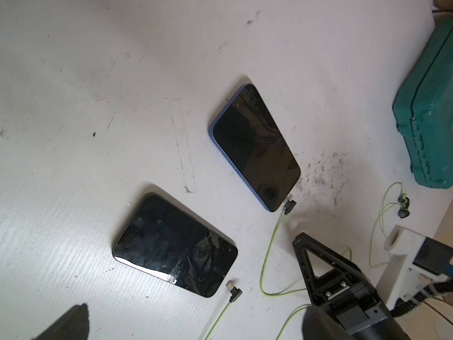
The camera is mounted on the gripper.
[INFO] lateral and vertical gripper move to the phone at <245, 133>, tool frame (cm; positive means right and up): (+6, +4)
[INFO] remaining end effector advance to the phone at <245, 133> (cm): 18
